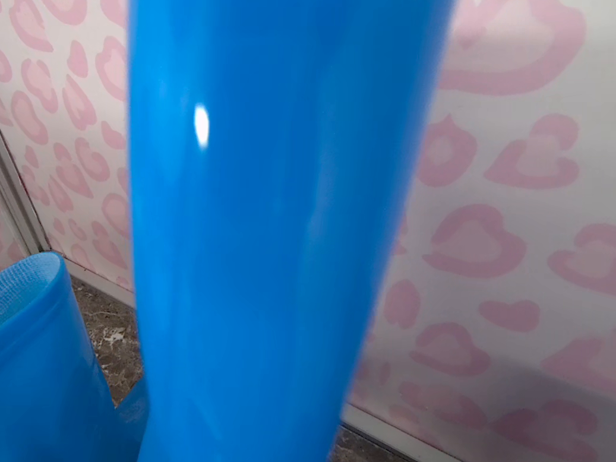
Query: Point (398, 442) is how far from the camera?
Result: 0.467m from the camera.
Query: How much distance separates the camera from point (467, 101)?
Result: Roughly 0.278m from the viewpoint.
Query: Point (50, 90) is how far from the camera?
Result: I'd say 0.416m.
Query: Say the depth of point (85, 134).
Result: Somewhere near 0.435m.
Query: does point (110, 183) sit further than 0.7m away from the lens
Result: No.
